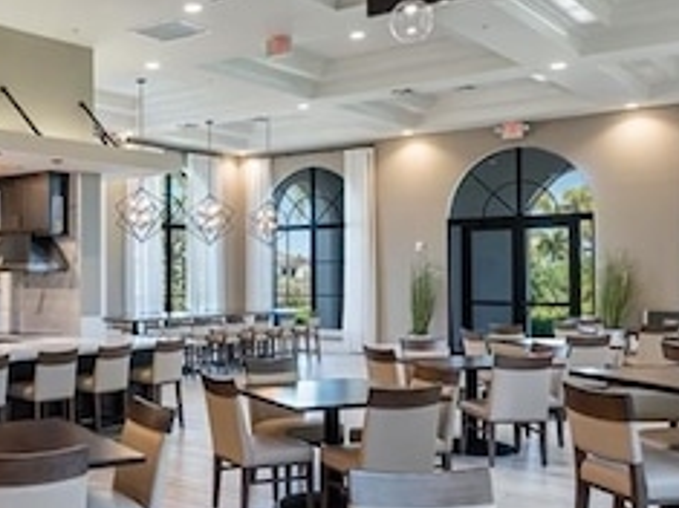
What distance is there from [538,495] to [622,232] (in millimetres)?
8004

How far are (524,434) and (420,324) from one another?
6526 mm

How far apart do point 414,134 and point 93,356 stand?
29.5ft

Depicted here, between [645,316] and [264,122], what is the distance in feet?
20.6

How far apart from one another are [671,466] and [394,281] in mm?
11315

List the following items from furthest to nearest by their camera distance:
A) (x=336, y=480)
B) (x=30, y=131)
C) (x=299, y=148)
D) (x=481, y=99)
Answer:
(x=299, y=148) → (x=481, y=99) → (x=30, y=131) → (x=336, y=480)

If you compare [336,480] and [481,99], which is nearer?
[336,480]

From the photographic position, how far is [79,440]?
3.87 metres

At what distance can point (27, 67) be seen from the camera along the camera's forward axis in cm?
818

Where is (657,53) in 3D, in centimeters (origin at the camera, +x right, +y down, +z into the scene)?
(308, -205, 1014)

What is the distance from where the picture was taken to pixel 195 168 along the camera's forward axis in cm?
1637

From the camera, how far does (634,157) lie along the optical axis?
13.8m

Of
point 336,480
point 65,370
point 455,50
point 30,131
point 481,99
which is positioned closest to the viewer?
point 336,480

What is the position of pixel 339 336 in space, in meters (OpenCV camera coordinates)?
(-0.10, 1.48, 16.09)

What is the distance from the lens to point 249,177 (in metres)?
17.1

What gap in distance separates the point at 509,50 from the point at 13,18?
195 inches

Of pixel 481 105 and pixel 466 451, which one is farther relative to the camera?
pixel 481 105

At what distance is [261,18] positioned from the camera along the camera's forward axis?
7.71 m

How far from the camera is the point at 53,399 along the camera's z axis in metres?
6.81

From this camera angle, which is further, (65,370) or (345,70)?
(345,70)

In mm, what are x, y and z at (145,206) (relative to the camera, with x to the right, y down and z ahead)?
(-2738, -682, 12031)

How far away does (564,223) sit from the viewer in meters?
14.5

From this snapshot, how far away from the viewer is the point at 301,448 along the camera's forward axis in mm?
5363
